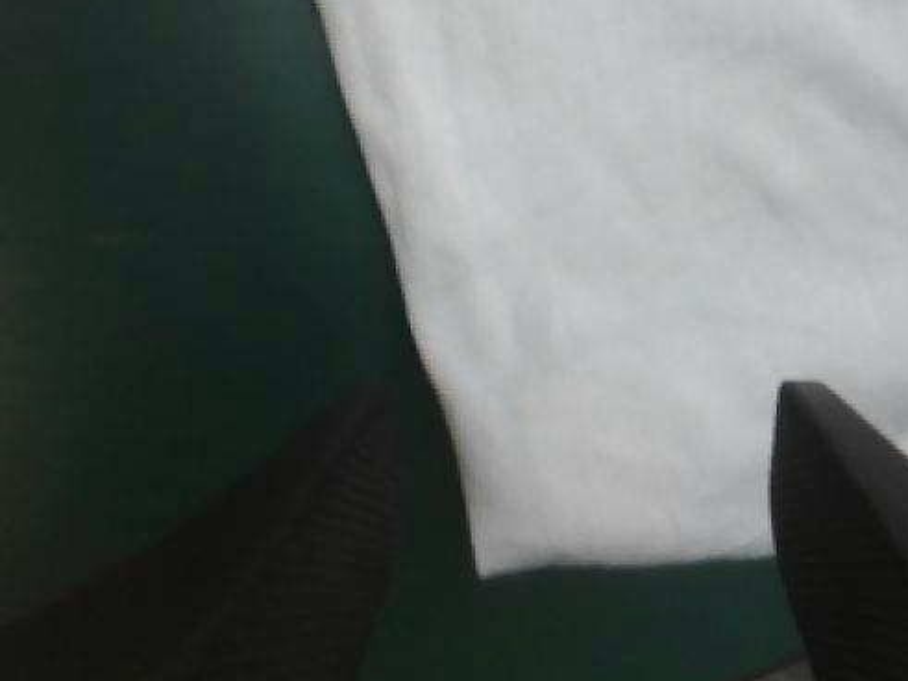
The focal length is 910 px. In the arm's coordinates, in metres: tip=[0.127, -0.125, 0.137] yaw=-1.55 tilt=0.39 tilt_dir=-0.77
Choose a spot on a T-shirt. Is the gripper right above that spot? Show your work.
T-shirt: at (740, 141)
Spot straight below the gripper: (502, 340)
Error right in the picture ~ 0.052 m
Error up in the picture ~ 0.038 m
Picture right, in the arm's axes = (cos(yaw), sin(yaw)) = (cos(-1.55), sin(-1.55)) = (0.021, -1.000)
Picture up, in the arm's axes = (-sin(yaw), cos(yaw)) = (1.000, 0.021)
Move = error right * picture right + error up * picture up = 0.052 * (0.021, -1.000) + 0.038 * (1.000, 0.021) = (0.039, -0.051) m
Goal = tip + move = (0.127, -0.125) + (0.039, -0.051) = (0.166, -0.176) m
Distance to move = sqrt(0.039**2 + (-0.051)**2) = 0.064 m
Lined up (within 0.02 m)? 0.064 >= 0.02, so no
